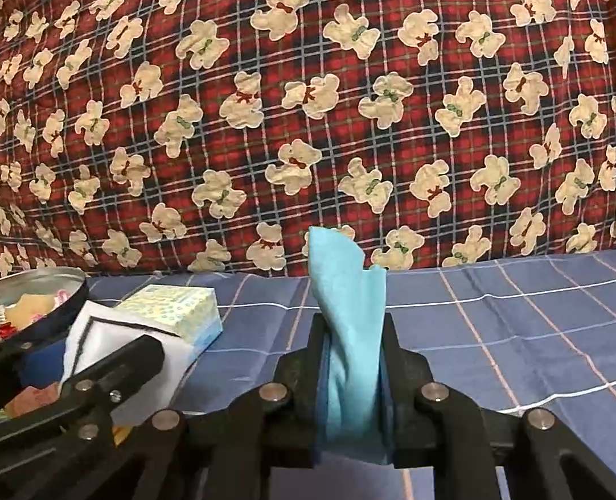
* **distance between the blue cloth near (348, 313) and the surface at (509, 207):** 452 mm
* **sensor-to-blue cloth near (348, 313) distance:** 100 mm
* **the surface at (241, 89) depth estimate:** 417 mm
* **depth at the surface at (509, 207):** 446 mm
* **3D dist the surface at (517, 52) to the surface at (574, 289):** 339 mm
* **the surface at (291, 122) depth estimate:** 432 mm
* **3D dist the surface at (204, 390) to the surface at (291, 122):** 332 mm
